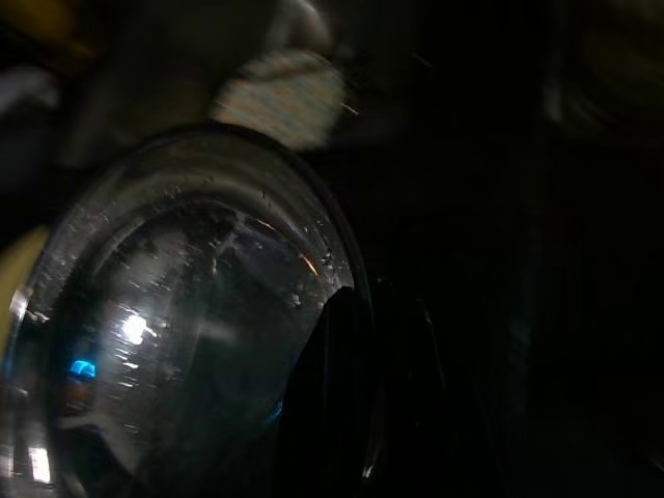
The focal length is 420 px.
Operator: I'm wondering how far point (101,200) is from point (182,408). (in cm) Roughly is fine.
Robot: 9 cm.
Operator: Point (182,408): more than 25 cm from the lens or not? Answer yes or no.
Robot: No.
Operator: the depth at point (166,324) (cm)? Roughly is fine.
Robot: 17 cm.
Operator: Compute the depth of point (214,338) in camera coordinates. (in cm) Roughly is fine.
Robot: 15 cm.
Operator: how far away is point (101,200) from the camera in this shot
(in cm) Roughly is fine.
Robot: 16 cm.
Operator: Distance of point (85,397) from the lens (cm)? Roughly is fine.
Robot: 17 cm.
Operator: Report the depth value at point (218,204). (in cm) Roughly is fine.
Robot: 16 cm.
Operator: Find the distance between point (44,437) and the camera. (in cm) Roughly is fine.
Robot: 16 cm.
